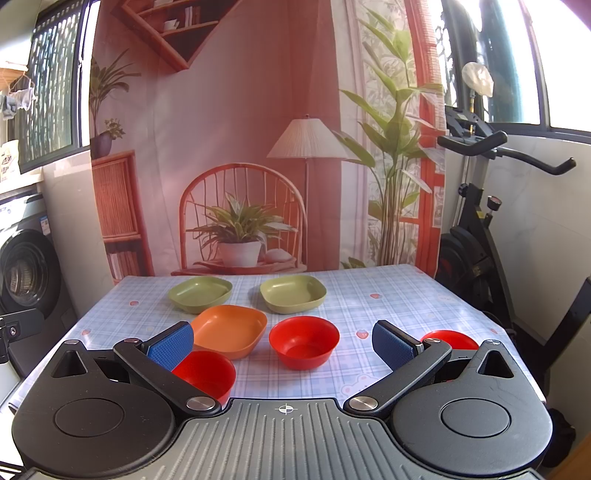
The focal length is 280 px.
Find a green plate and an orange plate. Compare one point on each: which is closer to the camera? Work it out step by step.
Green plate: pixel (290, 294), depth ≈ 68.4 cm
Orange plate: pixel (231, 331), depth ≈ 54.0 cm
Comparison: 54.0 < 68.4
Answer: orange plate
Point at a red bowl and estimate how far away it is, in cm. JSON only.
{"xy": [304, 340], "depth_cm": 49.7}
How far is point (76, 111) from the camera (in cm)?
109.3
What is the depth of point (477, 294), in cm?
79.4
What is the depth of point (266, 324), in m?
0.52
